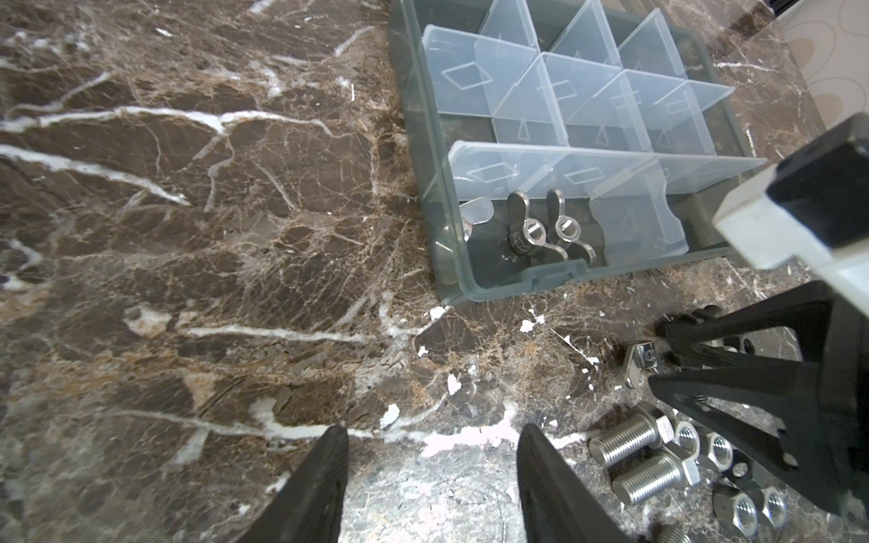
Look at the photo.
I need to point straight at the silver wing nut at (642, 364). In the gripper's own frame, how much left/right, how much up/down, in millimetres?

Right 147 mm, down 62 mm.

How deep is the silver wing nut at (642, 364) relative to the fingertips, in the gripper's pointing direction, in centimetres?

9.8 cm.

